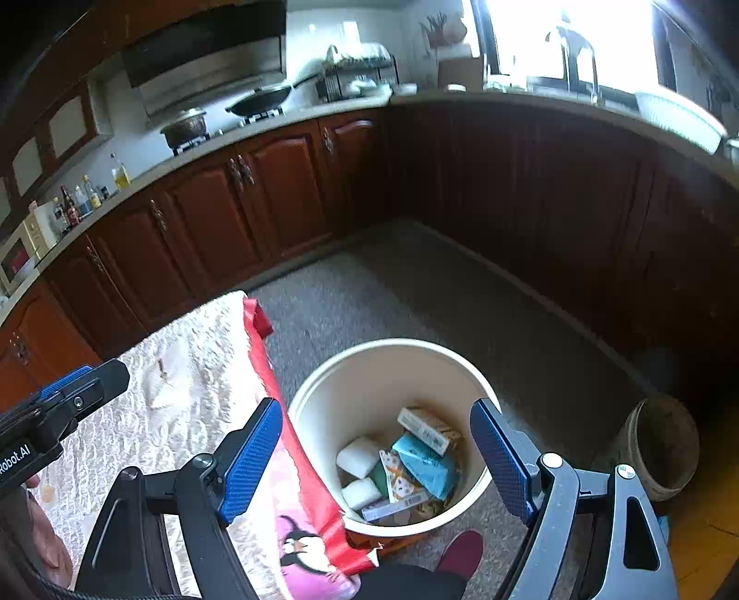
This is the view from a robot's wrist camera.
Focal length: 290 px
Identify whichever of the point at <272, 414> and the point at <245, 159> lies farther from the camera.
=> point at <245, 159>
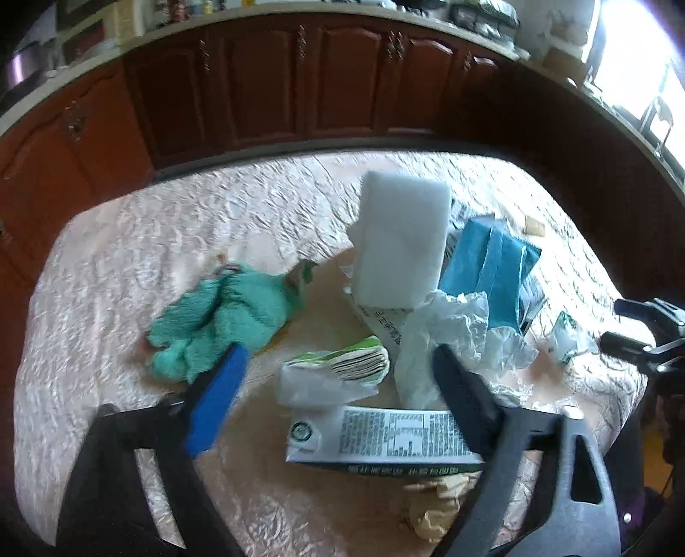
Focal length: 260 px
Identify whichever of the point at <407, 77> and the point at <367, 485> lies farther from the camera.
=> point at <407, 77>
